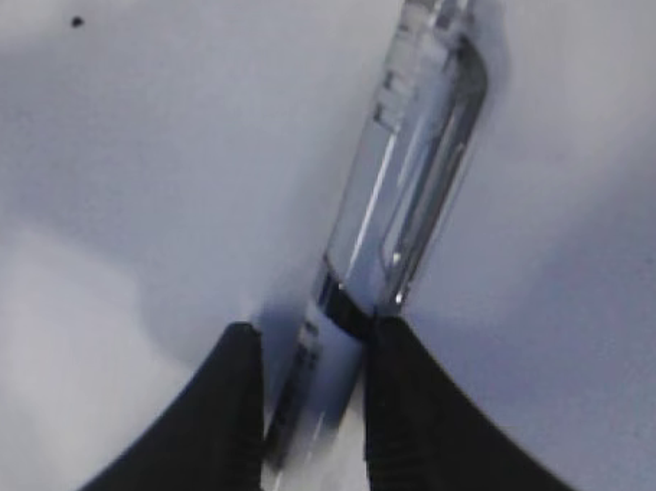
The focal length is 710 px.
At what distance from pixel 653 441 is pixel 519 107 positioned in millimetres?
56

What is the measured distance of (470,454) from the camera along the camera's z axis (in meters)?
0.081

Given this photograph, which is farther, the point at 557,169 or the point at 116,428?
the point at 116,428

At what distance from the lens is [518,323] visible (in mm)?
110

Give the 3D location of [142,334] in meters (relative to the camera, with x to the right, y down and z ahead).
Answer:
(-0.031, 0.015, 0.120)

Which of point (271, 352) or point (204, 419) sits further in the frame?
point (271, 352)

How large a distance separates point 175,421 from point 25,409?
0.054 m

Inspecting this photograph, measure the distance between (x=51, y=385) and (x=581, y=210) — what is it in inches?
3.66

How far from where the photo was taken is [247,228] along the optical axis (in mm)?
112

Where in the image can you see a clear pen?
(410, 200)

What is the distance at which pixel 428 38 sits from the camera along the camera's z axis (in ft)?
0.314

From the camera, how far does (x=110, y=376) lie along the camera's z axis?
0.123 m

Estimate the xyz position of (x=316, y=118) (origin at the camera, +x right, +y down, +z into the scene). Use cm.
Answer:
(-0.2, -1.9, 10.5)

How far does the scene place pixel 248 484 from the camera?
102mm

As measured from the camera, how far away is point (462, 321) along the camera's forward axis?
111 millimetres

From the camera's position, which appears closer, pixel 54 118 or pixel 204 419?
pixel 204 419

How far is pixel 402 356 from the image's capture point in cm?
10.3

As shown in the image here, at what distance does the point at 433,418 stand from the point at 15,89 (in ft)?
0.265
